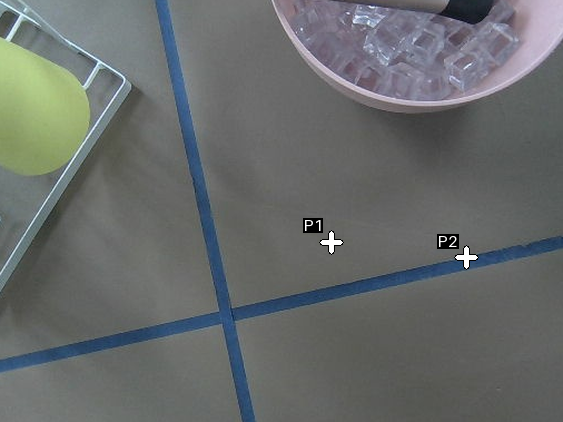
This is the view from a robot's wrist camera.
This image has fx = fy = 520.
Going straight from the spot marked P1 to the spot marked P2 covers four inches.
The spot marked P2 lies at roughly sixteen inches from the camera.
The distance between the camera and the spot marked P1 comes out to sixteen inches.
